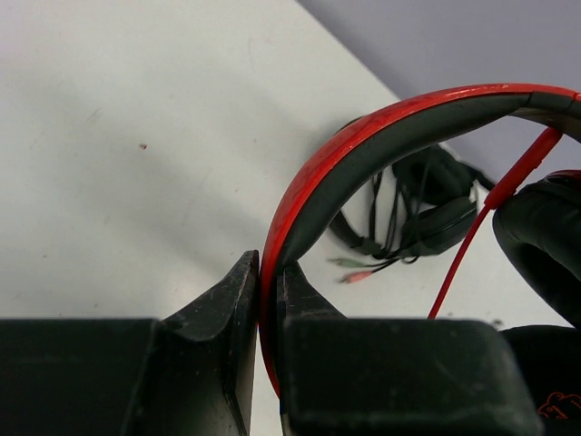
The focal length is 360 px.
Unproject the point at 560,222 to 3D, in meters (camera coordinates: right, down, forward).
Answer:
(0.098, 0.000, 0.125)

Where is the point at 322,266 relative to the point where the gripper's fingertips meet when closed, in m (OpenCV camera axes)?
(0.047, 0.032, 0.232)

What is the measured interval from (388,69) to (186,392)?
1.666 feet

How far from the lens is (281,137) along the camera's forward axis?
394 millimetres

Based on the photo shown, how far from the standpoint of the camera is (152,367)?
0.121 feet

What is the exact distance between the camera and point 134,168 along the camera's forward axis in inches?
12.55

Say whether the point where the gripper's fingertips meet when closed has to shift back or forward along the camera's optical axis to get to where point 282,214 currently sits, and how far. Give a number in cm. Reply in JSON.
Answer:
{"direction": "back", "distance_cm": 3.4}

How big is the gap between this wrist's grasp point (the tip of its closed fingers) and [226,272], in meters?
0.195

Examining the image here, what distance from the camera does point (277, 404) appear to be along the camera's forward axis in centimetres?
32.8

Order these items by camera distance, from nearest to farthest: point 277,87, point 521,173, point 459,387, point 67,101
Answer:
point 459,387, point 521,173, point 67,101, point 277,87

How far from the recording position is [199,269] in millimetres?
325

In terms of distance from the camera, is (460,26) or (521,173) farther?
(460,26)

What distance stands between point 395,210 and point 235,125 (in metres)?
0.209

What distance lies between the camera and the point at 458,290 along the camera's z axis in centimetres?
46.4

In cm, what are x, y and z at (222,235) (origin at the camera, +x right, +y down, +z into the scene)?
(-5.8, 1.4, 34.1)

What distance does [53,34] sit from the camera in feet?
1.025

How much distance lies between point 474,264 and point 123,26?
1.666 feet

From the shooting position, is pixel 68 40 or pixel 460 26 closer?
pixel 68 40

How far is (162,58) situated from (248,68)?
0.091 m

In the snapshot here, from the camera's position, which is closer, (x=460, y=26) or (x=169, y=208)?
(x=169, y=208)

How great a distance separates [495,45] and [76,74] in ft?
1.405

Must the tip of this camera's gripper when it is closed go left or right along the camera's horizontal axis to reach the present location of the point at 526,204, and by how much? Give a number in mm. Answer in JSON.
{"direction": "right", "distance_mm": 101}

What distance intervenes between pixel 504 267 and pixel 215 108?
18.01 inches

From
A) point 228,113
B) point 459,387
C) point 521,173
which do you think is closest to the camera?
point 459,387

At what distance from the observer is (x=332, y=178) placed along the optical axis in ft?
0.361

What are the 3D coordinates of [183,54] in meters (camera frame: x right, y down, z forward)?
(-0.103, -0.171, 0.364)

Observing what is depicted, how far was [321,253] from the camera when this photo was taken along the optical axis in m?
0.384
